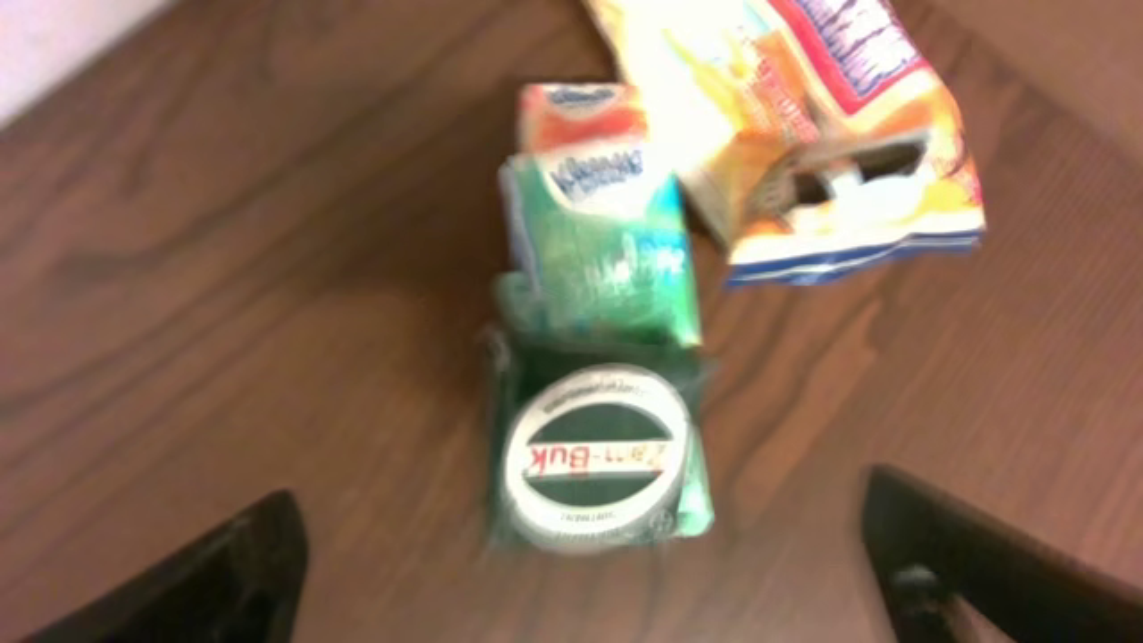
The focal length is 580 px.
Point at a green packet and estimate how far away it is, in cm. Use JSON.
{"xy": [597, 488], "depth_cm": 18.1}
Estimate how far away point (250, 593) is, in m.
0.080
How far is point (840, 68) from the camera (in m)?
0.213
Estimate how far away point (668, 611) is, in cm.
23.3
